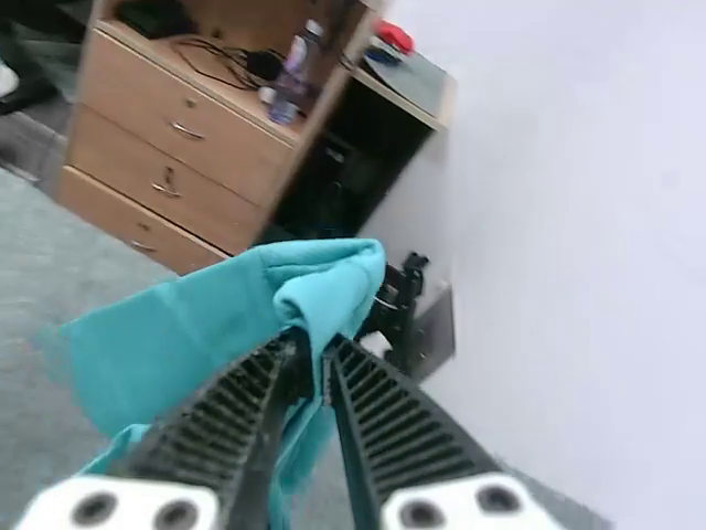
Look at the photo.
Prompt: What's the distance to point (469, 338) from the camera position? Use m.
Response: 1.110 m

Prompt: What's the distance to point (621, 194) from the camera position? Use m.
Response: 0.839 m

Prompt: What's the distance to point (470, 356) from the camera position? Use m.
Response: 1.072 m

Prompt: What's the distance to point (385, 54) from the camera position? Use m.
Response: 1.505 m

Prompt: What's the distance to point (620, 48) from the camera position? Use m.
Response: 1.029 m

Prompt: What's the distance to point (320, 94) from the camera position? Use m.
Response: 1.273 m

